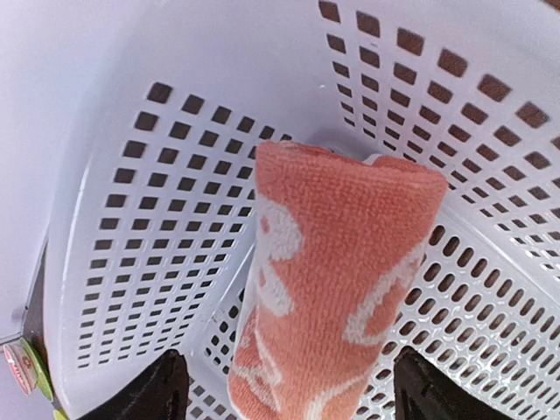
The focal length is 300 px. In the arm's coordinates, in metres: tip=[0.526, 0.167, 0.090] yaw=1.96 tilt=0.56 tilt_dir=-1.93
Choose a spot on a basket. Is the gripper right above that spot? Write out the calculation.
Basket: pixel (446, 87)
Where the gripper would land: (290, 365)
Error right in the image ≈ 0.048 m
Error up in the image ≈ 0.084 m
Image right, in the arm's axes = (cos(yaw), sin(yaw)) = (cos(1.96), sin(1.96)) = (-0.379, 0.925)
Image up, in the arm's axes = (-sin(yaw), cos(yaw)) = (-0.925, -0.379)
Move = error right * image right + error up * image up = 0.048 * (-0.379, 0.925) + 0.084 * (-0.925, -0.379) = (-0.096, 0.013) m
Target = tip + move = (0.526, 0.167) + (-0.096, 0.013) = (0.430, 0.180) m
Distance to move = sqrt((-0.096)^2 + 0.013^2) = 0.097 m
Lined up (within 0.02 m)? 0.097 >= 0.02, so no
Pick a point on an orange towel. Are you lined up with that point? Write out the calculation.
Orange towel: pixel (345, 223)
Where the gripper would land: (290, 365)
Error right in the image ≈ 0.019 m
Error up in the image ≈ 0.051 m
Image right, in the arm's axes = (cos(yaw), sin(yaw)) = (cos(1.96), sin(1.96)) = (-0.379, 0.925)
Image up, in the arm's axes = (-sin(yaw), cos(yaw)) = (-0.925, -0.379)
Move = error right * image right + error up * image up = 0.019 * (-0.379, 0.925) + 0.051 * (-0.925, -0.379) = (-0.054, -0.002) m
Target = tip + move = (0.526, 0.167) + (-0.054, -0.002) = (0.472, 0.165) m
Distance to move = sqrt((-0.054)^2 + (-0.002)^2) = 0.054 m
Lined up (within 0.02 m)? 0.054 >= 0.02, so no
